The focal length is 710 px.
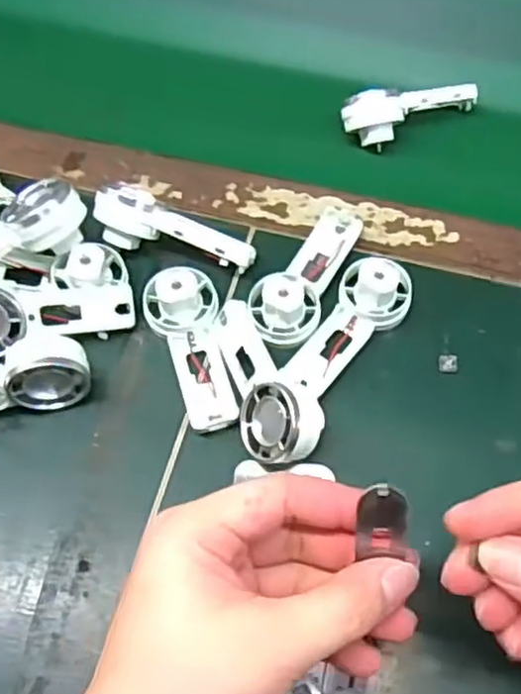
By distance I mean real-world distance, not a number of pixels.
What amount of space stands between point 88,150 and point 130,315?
0.136 m

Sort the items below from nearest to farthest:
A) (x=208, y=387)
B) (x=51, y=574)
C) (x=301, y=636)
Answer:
(x=301, y=636) < (x=51, y=574) < (x=208, y=387)

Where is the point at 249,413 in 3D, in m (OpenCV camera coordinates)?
(-0.005, 0.034, 0.361)

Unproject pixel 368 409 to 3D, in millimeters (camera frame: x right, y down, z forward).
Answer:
(58, 33, 375)

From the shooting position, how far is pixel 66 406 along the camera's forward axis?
1.248 feet

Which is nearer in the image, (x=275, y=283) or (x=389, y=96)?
(x=275, y=283)

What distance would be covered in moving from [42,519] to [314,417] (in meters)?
0.142

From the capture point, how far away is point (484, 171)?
1.679 ft

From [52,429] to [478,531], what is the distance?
0.767ft

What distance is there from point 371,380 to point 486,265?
4.16 inches

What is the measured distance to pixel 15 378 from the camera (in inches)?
14.26

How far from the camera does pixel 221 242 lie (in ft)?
1.336

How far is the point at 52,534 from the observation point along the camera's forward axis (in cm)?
35.4

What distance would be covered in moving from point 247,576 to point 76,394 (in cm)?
14.8

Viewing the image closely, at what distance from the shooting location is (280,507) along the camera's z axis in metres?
0.261

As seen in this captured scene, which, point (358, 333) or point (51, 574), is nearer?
point (51, 574)

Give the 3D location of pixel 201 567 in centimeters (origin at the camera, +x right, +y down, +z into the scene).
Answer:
(-2.0, 7.6, 24.7)

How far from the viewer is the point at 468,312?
40.0cm

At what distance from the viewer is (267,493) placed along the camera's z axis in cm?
26.1

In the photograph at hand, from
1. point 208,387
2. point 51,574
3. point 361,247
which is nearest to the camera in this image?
point 51,574

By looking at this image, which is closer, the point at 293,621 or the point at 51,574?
the point at 293,621

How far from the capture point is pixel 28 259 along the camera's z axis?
0.413 m
